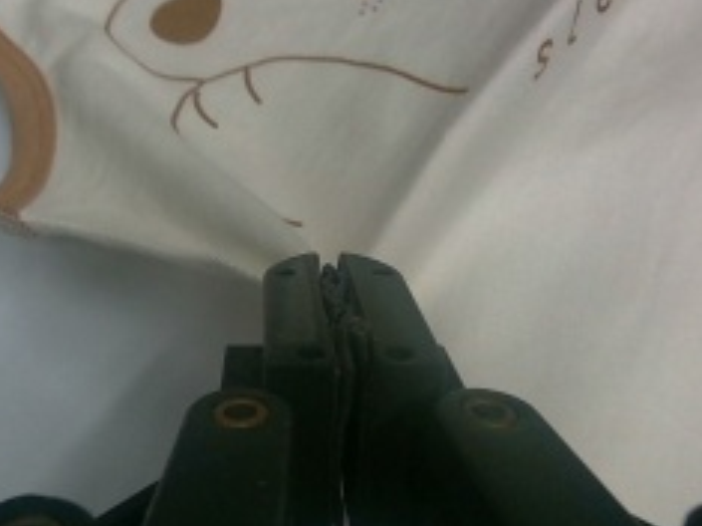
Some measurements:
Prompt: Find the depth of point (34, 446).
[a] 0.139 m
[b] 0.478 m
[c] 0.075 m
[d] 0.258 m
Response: [a]

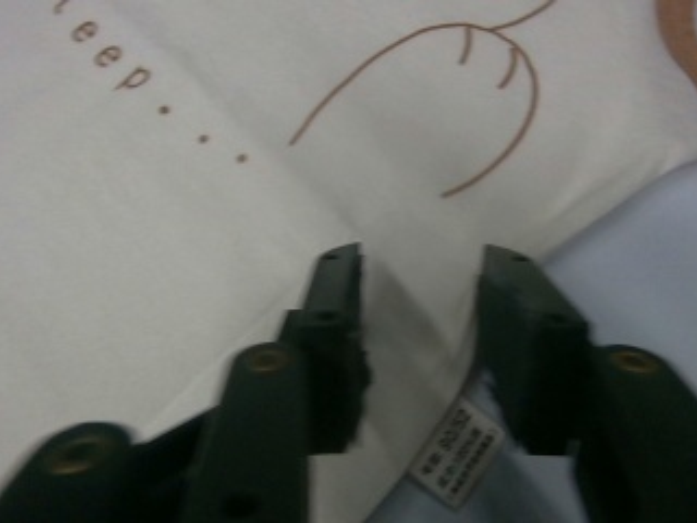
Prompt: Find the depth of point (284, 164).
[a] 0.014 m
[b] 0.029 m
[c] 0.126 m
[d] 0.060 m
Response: [c]

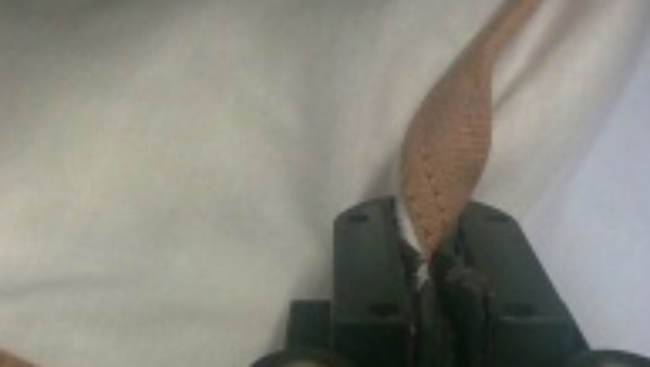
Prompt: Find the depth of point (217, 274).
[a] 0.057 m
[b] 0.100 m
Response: [b]

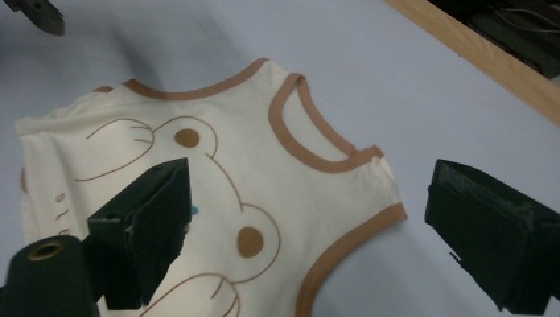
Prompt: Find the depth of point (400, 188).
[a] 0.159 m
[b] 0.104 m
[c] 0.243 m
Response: [c]

